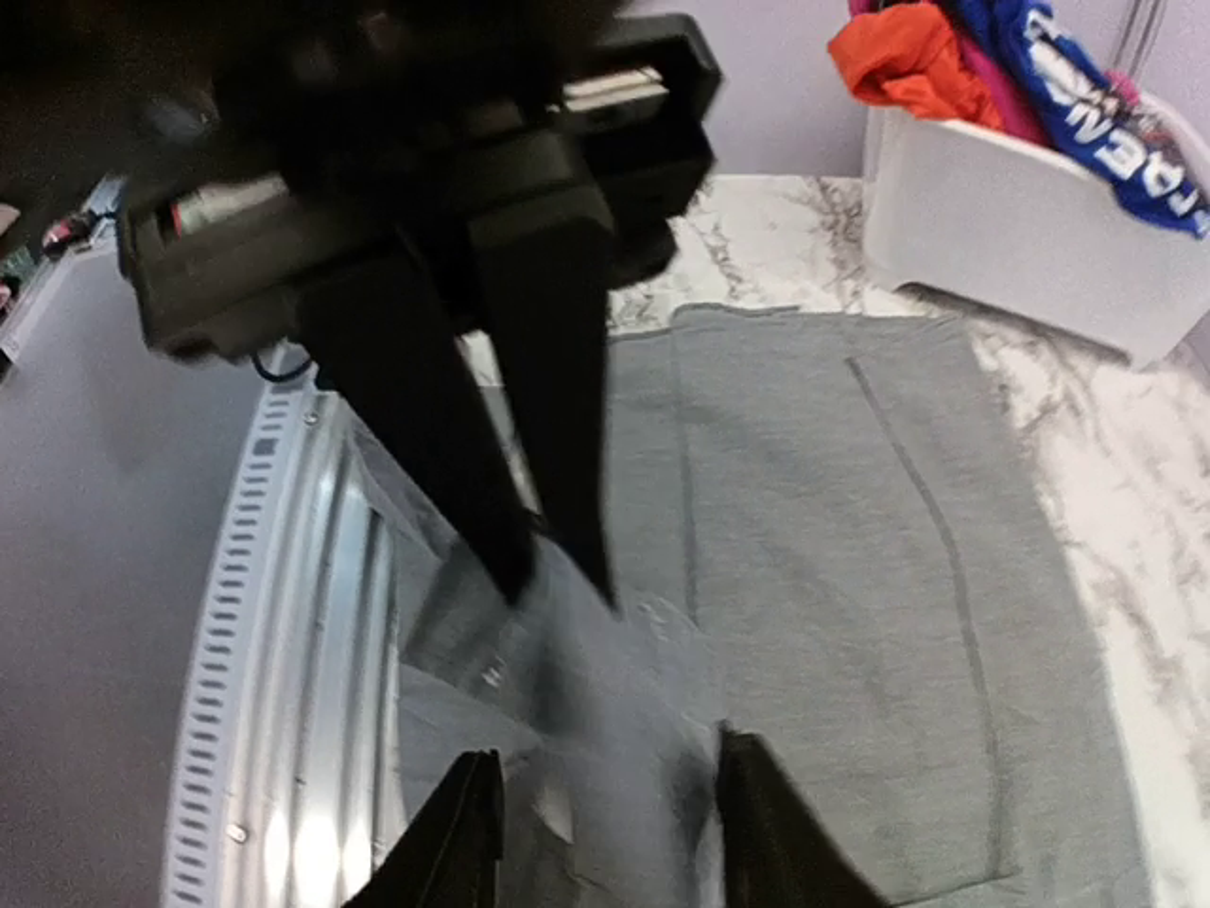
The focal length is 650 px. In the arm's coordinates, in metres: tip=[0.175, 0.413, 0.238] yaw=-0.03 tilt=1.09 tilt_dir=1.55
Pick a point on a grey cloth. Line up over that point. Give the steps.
Grey cloth: at (821, 496)
Spot straight below the gripper: (605, 836)
Error right in the picture ≈ 0.133 m
Error up in the picture ≈ 0.184 m
Picture right, in the arm's axes = (cos(yaw), sin(yaw)) = (cos(-0.03), sin(-0.03)) = (1.000, -0.030)
Picture up, in the arm's axes = (-sin(yaw), cos(yaw)) = (0.030, 1.000)
Move = error right · picture right + error up · picture up = 0.133 · (1.000, -0.030) + 0.184 · (0.030, 1.000) = (0.139, 0.180) m
Goal = tip + move = (0.175, 0.413) + (0.139, 0.180) = (0.314, 0.593) m
Length of the move = √(0.139² + 0.180²) = 0.227 m
Lined up already (within 0.02 m)? 0.227 ≥ 0.02, so no
